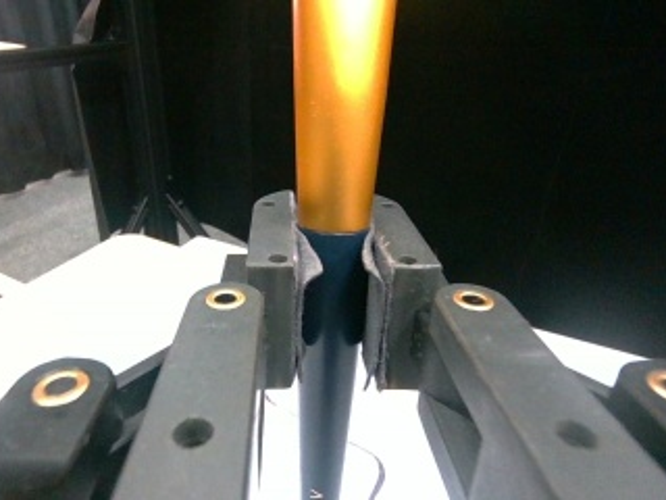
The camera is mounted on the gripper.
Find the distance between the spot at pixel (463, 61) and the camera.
87.0 cm.
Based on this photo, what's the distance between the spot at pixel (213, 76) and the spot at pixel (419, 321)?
120.1 cm.
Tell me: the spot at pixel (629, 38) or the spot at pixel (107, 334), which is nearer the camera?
The spot at pixel (107, 334).
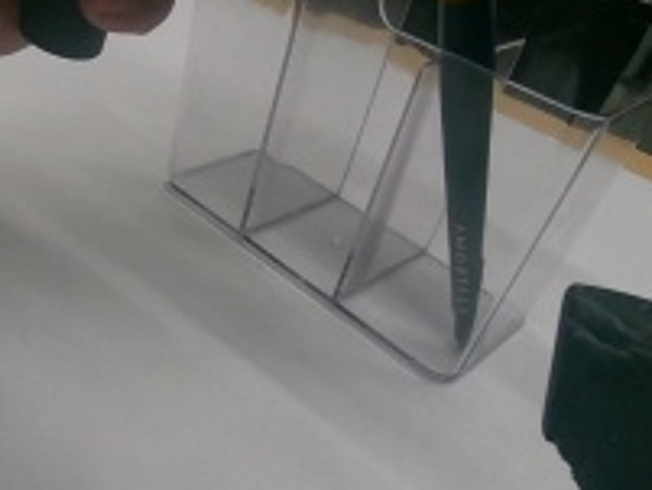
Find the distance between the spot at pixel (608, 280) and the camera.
29.7 cm.
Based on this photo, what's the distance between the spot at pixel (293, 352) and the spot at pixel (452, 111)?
8.0 cm.
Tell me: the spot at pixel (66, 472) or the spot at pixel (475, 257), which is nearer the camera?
The spot at pixel (66, 472).
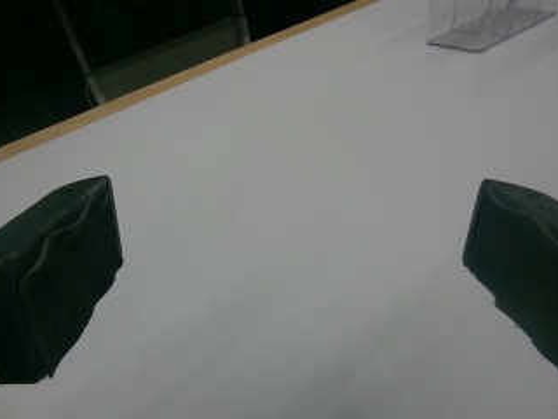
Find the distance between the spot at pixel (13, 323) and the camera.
6.1 cm.
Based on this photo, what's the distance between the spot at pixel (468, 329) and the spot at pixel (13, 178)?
34.7 cm.
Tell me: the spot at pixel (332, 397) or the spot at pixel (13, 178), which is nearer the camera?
The spot at pixel (332, 397).
